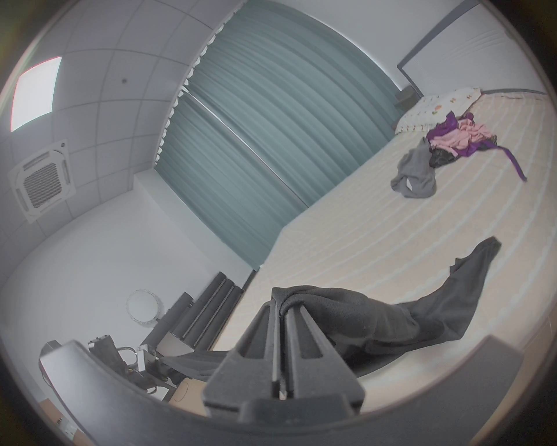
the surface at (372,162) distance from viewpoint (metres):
1.032
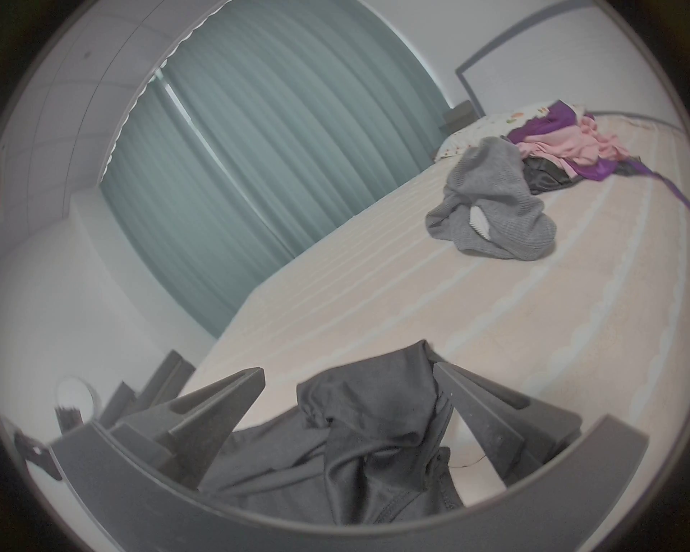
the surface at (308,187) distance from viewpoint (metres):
1.285
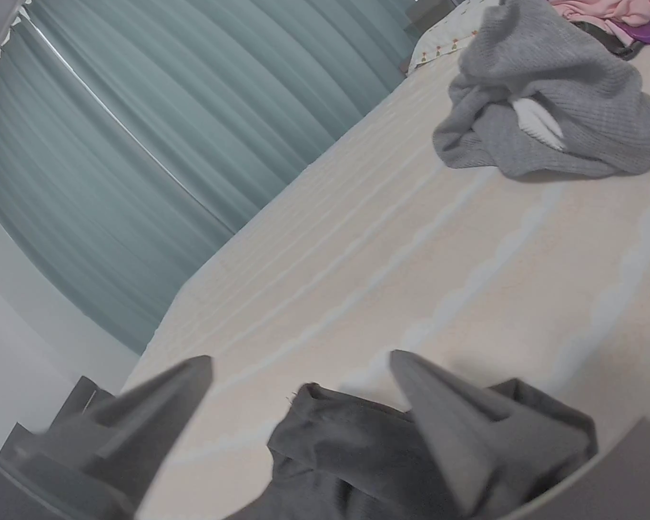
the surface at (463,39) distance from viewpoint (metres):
0.519
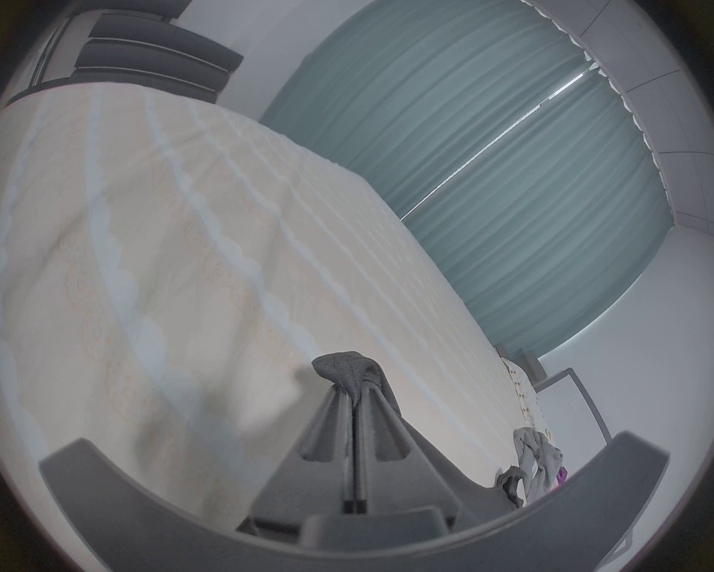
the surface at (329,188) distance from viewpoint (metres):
0.396
